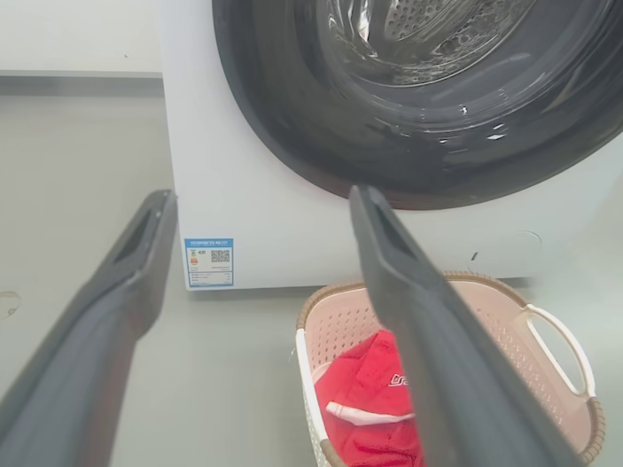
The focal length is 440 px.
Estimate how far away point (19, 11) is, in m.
1.029
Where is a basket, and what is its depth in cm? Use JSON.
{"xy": [339, 323], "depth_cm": 57.0}
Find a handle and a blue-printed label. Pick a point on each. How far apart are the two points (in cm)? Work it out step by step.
Handle: pixel (533, 310), depth ≈ 51.4 cm
Blue-printed label: pixel (210, 254), depth ≈ 61.8 cm
Gap across the image ≈ 40.2 cm
Depth gap = 61.8 - 51.4 = 10.4 cm
Total distance = √(gap across the image² + depth gap²) = √(40.2² + 10.4²) = 41.5 cm
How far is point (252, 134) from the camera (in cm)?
49.2
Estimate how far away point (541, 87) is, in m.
0.444
